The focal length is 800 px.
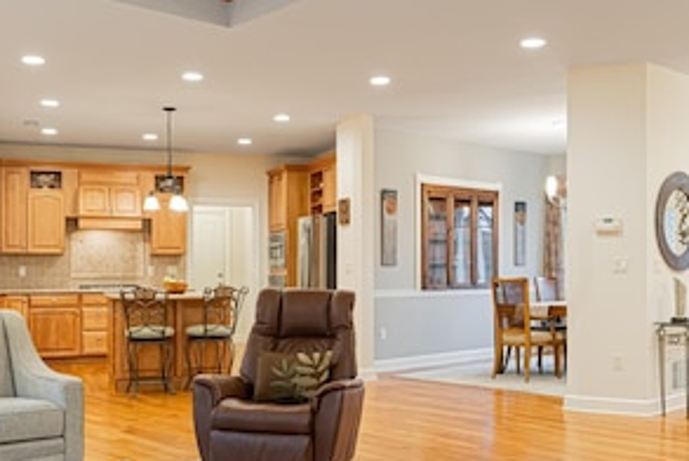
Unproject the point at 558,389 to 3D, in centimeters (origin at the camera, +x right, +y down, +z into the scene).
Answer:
(194, 145, 718)

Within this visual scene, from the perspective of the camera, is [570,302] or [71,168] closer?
[570,302]

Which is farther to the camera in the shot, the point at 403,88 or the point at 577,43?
the point at 403,88

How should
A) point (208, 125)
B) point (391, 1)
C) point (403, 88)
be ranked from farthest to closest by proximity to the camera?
point (208, 125) → point (403, 88) → point (391, 1)

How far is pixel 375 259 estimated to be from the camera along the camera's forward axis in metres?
8.43

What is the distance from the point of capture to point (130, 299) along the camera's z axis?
6.95 metres

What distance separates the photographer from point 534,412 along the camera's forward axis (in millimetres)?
6048

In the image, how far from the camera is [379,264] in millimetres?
8547

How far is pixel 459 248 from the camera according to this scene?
9.66 meters

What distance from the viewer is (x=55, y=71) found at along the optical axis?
6.43m

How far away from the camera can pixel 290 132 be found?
9315mm

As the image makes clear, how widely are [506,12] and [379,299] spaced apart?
4156 mm

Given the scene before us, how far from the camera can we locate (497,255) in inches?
399

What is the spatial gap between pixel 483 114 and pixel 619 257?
256 cm

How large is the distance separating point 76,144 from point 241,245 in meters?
2.53

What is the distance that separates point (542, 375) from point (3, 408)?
19.2 ft

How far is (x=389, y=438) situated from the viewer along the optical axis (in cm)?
512

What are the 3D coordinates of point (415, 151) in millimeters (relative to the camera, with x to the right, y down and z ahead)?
(793, -869, 9131)

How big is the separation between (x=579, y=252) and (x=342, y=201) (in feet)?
9.12

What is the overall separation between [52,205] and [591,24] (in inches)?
274

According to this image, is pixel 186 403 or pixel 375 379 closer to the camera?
pixel 186 403

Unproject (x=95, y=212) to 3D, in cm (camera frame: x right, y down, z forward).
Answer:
(-313, -20, 1001)

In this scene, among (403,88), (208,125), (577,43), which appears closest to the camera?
(577,43)
